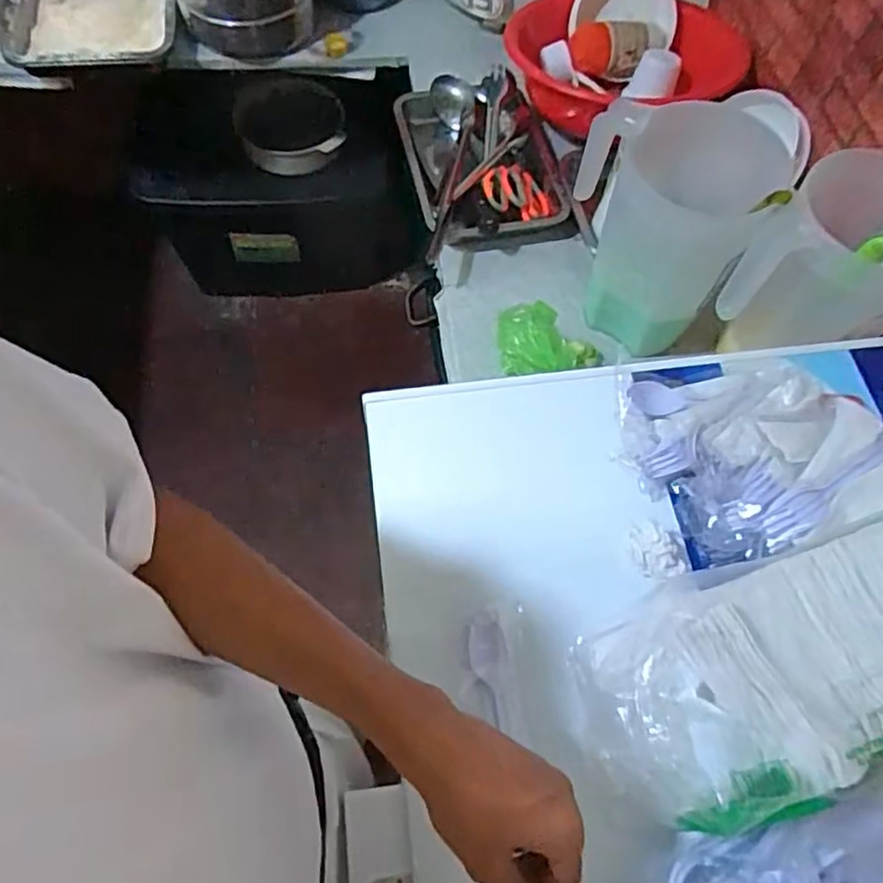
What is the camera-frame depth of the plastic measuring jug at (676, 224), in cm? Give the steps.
Edge pixels: (772, 91), (592, 328)
Physical size across the line of sight ≈ 35.1 cm
Size in pixels = √((772 − 592)² + (328 − 91)²) = 298 px
Focal length ≈ 660 px
Depth = focal length × physical size / size in pixels = 660 × 35.1 / 298 = 77.7 cm
